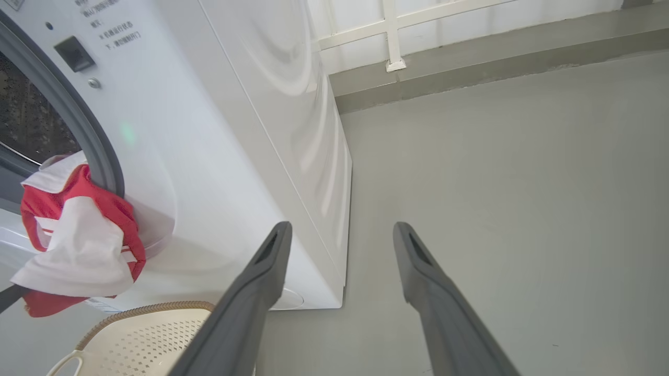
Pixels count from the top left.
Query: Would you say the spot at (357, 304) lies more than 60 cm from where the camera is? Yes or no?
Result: No.
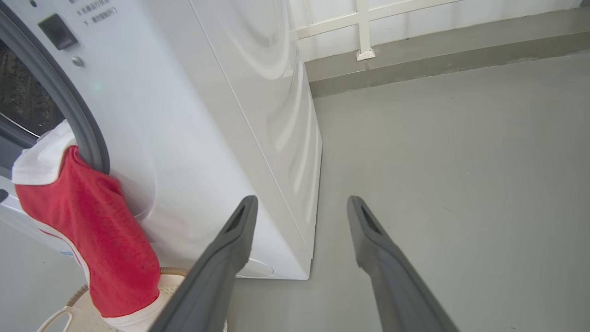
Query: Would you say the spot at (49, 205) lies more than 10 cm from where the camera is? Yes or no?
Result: Yes.
